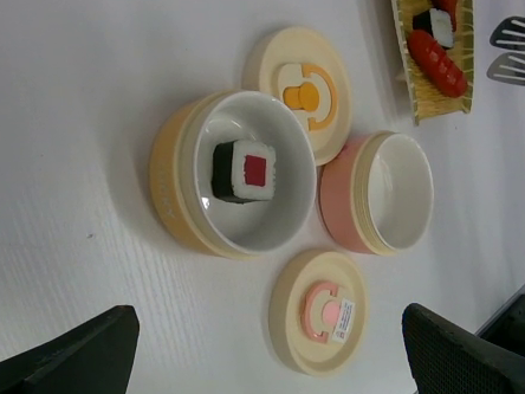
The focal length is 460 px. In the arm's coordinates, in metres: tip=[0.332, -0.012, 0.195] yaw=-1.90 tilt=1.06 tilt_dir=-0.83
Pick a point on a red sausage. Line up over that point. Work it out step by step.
Red sausage: at (426, 50)
Going straight down, the gripper lands at: (82, 288)
Offset right in the picture ~ 0.340 m
Offset up in the picture ~ 0.235 m
Picture right, in the arm's axes = (cos(yaw), sin(yaw)) = (cos(-1.90), sin(-1.90)) = (-0.323, -0.946)
Picture up, in the arm's axes = (-sin(yaw), cos(yaw)) = (0.946, -0.323)
Move = offset right * picture right + offset up * picture up = 0.340 * (-0.323, -0.946) + 0.235 * (0.946, -0.323) = (0.112, -0.398) m
Target = tip + move = (0.332, -0.012) + (0.112, -0.398) = (0.444, -0.410) m
Length of the move = sqrt(0.112**2 + (-0.398)**2) = 0.413 m
Already lined up (within 0.02 m)? 0.413 >= 0.02, so no
